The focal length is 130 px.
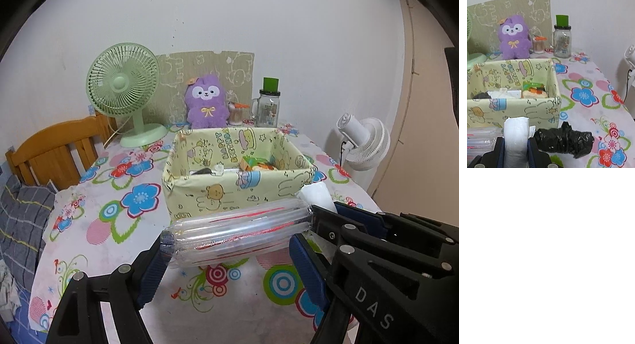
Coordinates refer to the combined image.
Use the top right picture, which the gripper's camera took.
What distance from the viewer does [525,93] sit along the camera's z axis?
0.278 metres

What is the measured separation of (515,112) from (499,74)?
0.158 metres

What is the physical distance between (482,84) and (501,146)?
0.899 feet

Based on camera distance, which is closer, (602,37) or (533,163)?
(533,163)

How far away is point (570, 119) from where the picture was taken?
296 mm

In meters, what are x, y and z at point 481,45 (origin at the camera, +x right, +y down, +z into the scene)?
(-0.351, -0.223, 0.630)

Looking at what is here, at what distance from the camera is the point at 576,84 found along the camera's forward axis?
0.413 metres

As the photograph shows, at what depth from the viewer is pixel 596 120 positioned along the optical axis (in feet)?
0.969

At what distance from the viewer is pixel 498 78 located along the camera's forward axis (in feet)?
1.074

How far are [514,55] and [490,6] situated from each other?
29.2 cm

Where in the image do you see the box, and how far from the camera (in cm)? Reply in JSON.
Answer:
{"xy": [505, 111], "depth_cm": 19.8}

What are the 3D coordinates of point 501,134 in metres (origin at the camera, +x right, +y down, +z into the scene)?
(-0.048, 0.049, 0.119)

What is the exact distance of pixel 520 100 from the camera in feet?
0.631

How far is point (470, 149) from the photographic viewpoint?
0.095 metres

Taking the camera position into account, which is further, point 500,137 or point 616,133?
point 616,133

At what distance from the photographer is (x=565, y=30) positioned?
52.6cm

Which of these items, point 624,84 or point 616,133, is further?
point 624,84

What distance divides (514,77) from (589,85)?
230 millimetres

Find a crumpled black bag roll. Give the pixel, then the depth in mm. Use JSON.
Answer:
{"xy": [564, 139], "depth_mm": 209}
